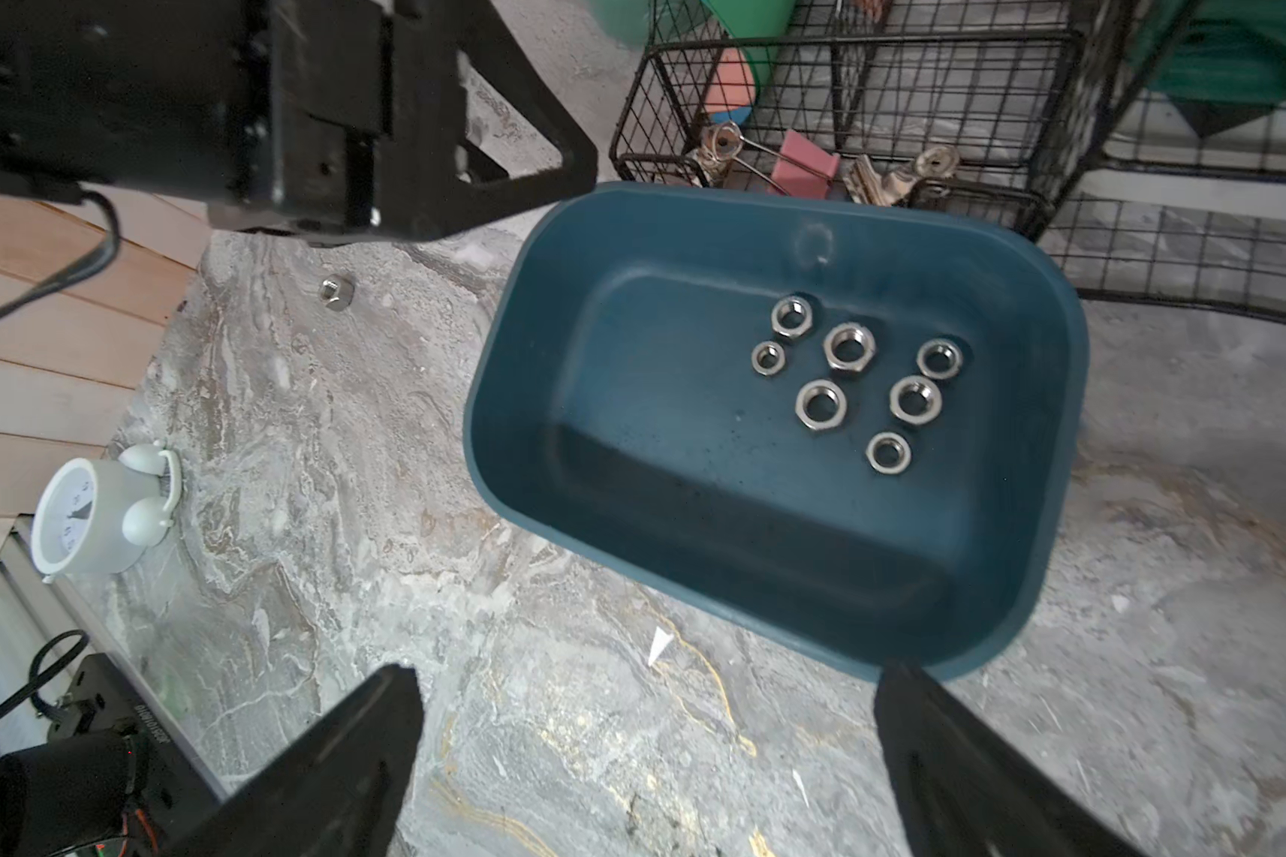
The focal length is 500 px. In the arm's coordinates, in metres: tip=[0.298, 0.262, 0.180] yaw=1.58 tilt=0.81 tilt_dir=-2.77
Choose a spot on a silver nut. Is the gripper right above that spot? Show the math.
Silver nut: at (818, 392)
Where the gripper would land: (752, 629)
Offset right in the image ≈ 0.028 m
Offset up in the image ≈ 0.100 m
Image right, in the arm's axes = (cos(yaw), sin(yaw)) = (cos(1.58), sin(1.58)) = (-0.009, 1.000)
Image up, in the arm's axes = (-sin(yaw), cos(yaw)) = (-1.000, -0.009)
Move = offset right * image right + offset up * image up = 0.028 * (-0.009, 1.000) + 0.100 * (-1.000, -0.009) = (-0.100, 0.027) m
Target = tip + move = (0.298, 0.262) + (-0.100, 0.027) = (0.198, 0.289) m
Length of the move = sqrt((-0.100)^2 + 0.027^2) = 0.104 m
Lined up (within 0.02 m)? 0.104 >= 0.02, so no
